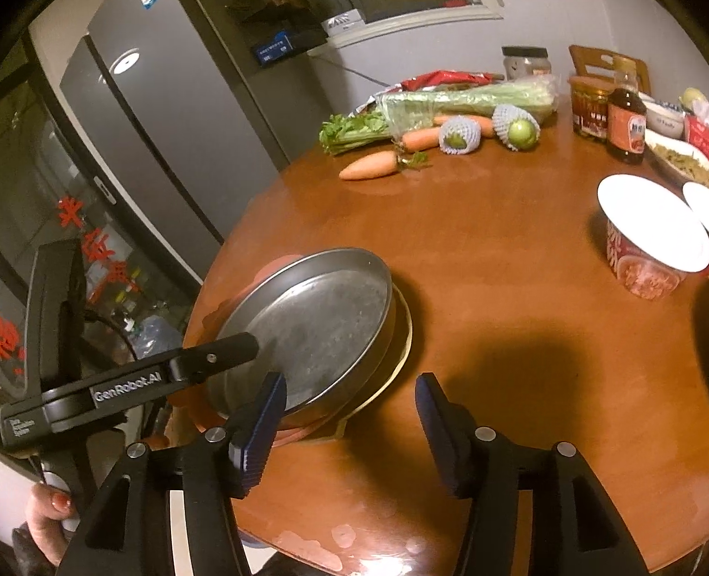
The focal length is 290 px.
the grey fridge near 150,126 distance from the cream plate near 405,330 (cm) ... 115.9
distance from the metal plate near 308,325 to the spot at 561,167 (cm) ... 33.4
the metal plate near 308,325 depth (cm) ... 18.6
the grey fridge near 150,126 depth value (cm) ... 73.6
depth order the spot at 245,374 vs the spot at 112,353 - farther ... spot at 112,353
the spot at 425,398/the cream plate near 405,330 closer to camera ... spot at 425,398
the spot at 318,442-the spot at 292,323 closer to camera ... spot at 318,442
